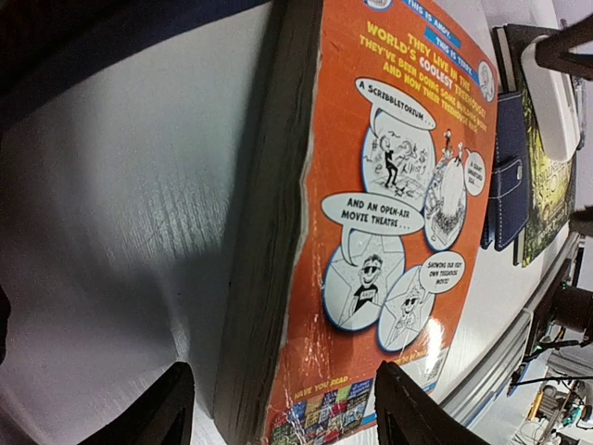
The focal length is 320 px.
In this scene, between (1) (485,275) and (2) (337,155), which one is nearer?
(2) (337,155)

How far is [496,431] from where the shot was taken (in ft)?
1.235

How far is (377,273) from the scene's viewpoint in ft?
0.347

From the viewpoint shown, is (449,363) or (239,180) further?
(449,363)

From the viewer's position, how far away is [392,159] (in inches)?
4.04

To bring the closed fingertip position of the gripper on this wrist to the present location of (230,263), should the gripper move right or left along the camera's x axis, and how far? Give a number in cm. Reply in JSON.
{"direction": "left", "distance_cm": 2.0}

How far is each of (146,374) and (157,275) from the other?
3.9cm

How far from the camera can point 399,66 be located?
10.0 centimetres

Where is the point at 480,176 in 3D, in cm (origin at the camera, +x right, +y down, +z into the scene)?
(9.9, -2.1, 14.2)

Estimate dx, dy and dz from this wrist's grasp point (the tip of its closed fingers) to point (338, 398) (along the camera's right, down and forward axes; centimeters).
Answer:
(1.9, 1.7, 1.2)

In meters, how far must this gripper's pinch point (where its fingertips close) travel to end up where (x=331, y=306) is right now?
0.027

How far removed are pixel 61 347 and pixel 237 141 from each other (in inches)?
3.65

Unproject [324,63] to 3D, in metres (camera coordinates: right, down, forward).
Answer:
(0.010, -0.044, 0.083)

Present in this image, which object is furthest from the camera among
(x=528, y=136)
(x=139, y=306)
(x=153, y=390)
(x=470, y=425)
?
(x=470, y=425)

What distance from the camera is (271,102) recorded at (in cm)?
9.8

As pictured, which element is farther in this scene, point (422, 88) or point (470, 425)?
point (470, 425)

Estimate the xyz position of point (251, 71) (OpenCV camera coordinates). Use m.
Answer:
(-0.013, -0.050, 0.100)

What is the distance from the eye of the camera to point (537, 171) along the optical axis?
0.217 m

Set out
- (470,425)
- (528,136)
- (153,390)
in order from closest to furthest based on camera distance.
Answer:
(153,390) < (528,136) < (470,425)

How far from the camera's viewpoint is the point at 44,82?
0.067 metres

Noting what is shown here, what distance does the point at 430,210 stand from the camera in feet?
0.389

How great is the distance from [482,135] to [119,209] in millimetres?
164

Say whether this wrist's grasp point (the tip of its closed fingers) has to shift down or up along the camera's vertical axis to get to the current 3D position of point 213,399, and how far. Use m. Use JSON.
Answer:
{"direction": "down", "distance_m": 0.022}

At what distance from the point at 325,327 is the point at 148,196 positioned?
69mm

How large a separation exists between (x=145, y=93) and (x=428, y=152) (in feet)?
0.339

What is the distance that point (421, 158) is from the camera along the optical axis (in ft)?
0.364

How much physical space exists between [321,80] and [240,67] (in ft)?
0.104
